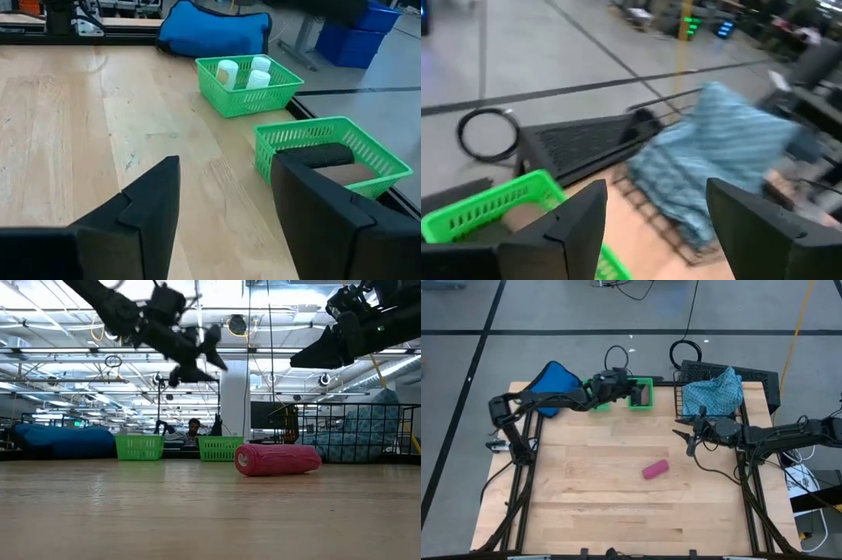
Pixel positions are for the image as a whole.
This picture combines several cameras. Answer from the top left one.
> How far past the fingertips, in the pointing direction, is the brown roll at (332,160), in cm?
About 23.3 cm along the axis.
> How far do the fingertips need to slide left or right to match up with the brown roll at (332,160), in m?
Estimate: 0.161 m right.
